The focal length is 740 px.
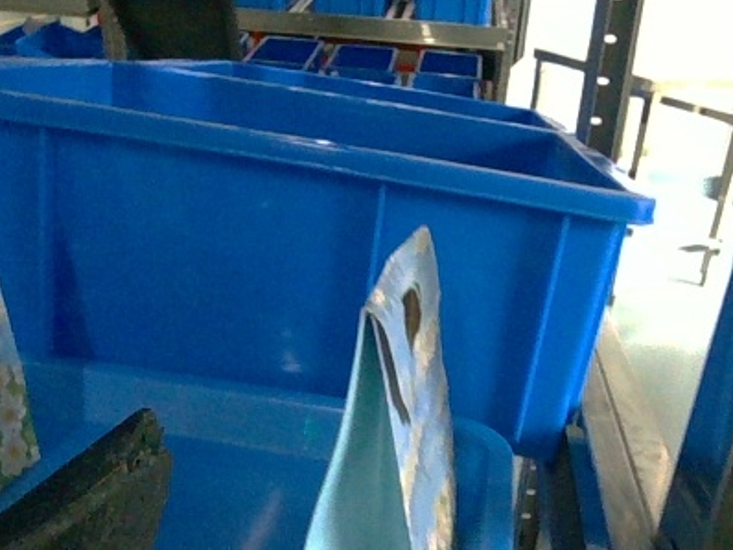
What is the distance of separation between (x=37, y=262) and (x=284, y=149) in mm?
163

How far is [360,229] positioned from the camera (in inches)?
15.86

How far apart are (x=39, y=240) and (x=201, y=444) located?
0.489ft

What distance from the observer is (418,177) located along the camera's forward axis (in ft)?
1.26

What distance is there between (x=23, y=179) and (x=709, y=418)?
0.37 metres

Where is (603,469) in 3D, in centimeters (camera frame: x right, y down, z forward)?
(12.5, 10.4, 38.5)

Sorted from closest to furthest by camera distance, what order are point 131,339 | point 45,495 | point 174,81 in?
point 45,495, point 131,339, point 174,81

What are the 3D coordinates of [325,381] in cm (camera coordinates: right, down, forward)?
(-2.4, 6.3, 43.5)

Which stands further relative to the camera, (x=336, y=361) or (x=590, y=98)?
(x=590, y=98)

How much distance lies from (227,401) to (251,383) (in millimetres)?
20

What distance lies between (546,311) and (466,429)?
7.8cm

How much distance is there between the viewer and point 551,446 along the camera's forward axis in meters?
0.43

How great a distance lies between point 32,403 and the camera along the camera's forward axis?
442 millimetres

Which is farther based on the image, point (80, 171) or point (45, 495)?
point (80, 171)

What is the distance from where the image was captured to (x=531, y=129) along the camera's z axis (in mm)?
718

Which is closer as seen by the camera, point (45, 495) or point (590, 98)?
point (45, 495)

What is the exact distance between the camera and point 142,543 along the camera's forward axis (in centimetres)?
9.7

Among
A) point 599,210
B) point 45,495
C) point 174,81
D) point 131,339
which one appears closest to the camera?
point 45,495

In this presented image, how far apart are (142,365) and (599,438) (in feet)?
0.89

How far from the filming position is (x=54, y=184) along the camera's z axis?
0.42m

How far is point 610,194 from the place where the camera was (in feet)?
1.25

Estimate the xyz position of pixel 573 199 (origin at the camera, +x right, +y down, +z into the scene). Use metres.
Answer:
(0.108, -0.039, 0.379)

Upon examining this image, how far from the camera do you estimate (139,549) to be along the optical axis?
0.10m
